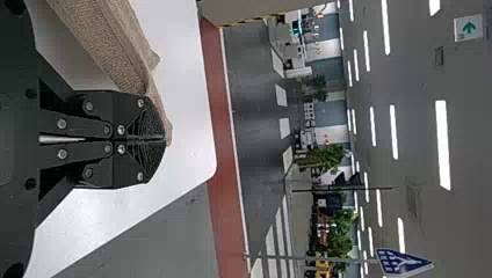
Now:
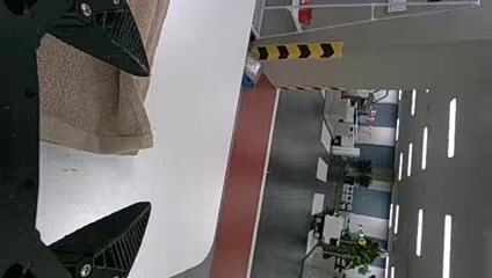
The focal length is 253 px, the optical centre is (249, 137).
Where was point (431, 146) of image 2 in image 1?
[371, 48]
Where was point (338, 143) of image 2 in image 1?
[290, 66]
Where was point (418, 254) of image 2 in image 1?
[374, 145]
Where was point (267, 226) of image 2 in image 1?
[245, 159]
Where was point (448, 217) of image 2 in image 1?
[392, 106]
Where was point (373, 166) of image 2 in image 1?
[326, 79]
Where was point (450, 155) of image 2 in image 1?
[388, 53]
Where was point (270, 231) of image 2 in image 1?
[249, 162]
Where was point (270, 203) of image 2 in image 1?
[243, 138]
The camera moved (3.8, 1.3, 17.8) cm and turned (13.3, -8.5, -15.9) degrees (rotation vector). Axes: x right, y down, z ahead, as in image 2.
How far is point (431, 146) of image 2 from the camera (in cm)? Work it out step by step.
Match in image 1: (371, 48)
Lens distortion: small
Corrected for the turn = (371, 48) rotated by (-13.3, 8.5, 15.9) degrees = (428, 148)
Disparity in x = 428 - 431 = -3 px, too small to triangulate
Depth by eye ≈ 687.1 cm
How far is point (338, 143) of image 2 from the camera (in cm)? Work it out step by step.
Match in image 1: (290, 66)
Lens distortion: small
Corrected for the turn = (290, 66) rotated by (-13.3, 8.5, 15.9) degrees = (338, 143)
Disparity in x = 338 - 338 = 0 px, too small to triangulate
Depth by eye ≈ 896.6 cm
